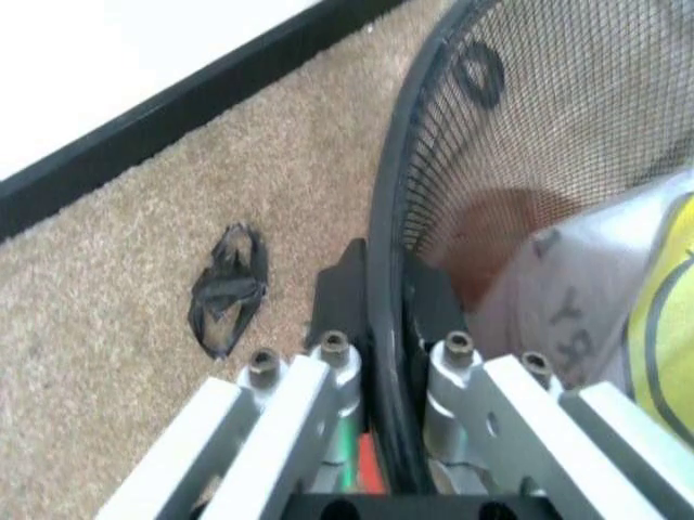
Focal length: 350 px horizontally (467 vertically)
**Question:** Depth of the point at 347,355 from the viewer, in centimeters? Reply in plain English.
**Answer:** Along the camera's viewing axis, the point at 347,355 is 8.8 cm out.

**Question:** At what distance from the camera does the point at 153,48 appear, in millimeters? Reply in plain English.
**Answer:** Seen from the camera, the point at 153,48 lies at a depth of 291 mm.

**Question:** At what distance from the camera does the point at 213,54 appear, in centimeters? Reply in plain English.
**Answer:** The estimated depth of the point at 213,54 from the camera is 32.6 cm.

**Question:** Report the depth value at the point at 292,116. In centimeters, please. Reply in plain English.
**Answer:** The z-distance from the camera to the point at 292,116 is 38.9 cm.

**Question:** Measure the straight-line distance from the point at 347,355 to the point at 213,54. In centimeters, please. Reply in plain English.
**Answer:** The point at 347,355 and the point at 213,54 are 31.4 cm apart.

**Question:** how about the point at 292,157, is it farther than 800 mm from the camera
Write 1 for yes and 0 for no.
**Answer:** 0

